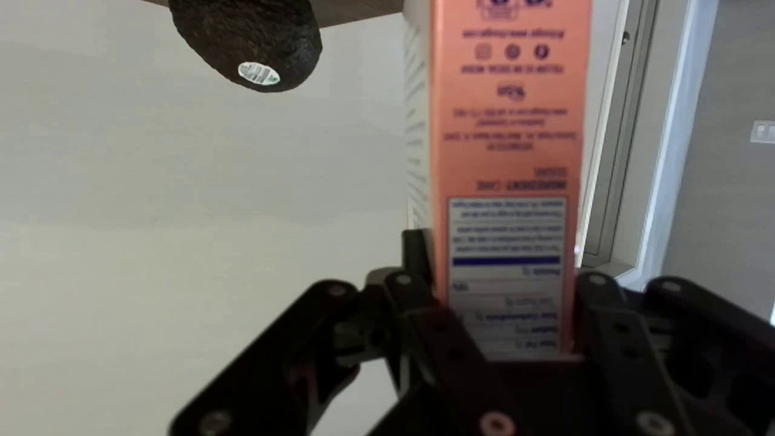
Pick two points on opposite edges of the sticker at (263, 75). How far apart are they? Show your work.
Physical size ≈ 2.4 cm
Endpoints: (239, 67), (279, 80)
Size in the image = √((279 - 239)² + (80 - 67)²) = 42 px
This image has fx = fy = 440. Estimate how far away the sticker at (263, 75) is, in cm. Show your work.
Depth = focal length × physical size / size in the image = 440 × 2.4 / 42 = 25.1 cm
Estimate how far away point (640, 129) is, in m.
2.03
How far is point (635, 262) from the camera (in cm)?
209.2
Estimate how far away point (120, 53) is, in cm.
43.7
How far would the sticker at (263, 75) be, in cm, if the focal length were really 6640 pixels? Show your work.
Depth = focal length × physical size / size in the image = 6640 × 2.4 / 42 = 379.4 cm
